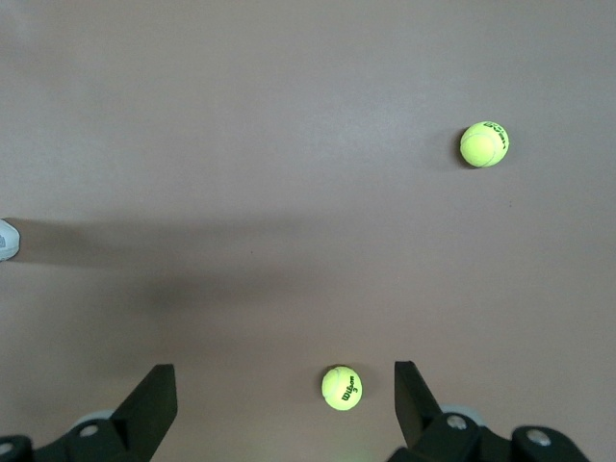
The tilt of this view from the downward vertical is 10 degrees.
